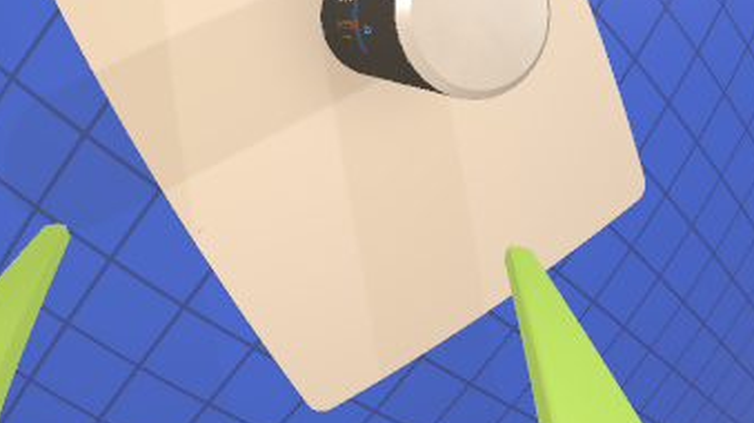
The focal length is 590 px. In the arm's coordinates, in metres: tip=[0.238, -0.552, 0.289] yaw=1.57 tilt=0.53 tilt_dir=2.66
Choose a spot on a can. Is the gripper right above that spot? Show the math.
Can: pixel (441, 14)
Going straight down, the gripper lands at: (216, 110)
Error right in the image ≈ 0.070 m
Error up in the image ≈ 0.051 m
Image right, in the arm's axes = (cos(yaw), sin(yaw)) = (cos(1.57), sin(1.57)) = (0.001, 1.000)
Image up, in the arm's axes = (-sin(yaw), cos(yaw)) = (-1.000, 0.001)
Move = error right × image right + error up × image up = 0.070 × (0.001, 1.000) + 0.051 × (-1.000, 0.001) = (-0.051, 0.070) m
Target = tip + move = (0.238, -0.552) + (-0.051, 0.070) = (0.187, -0.482) m
Distance to move = √((-0.051)² + 0.070²) = 0.087 m
Lined up (within 0.02 m)? 0.087 ≥ 0.02, so no
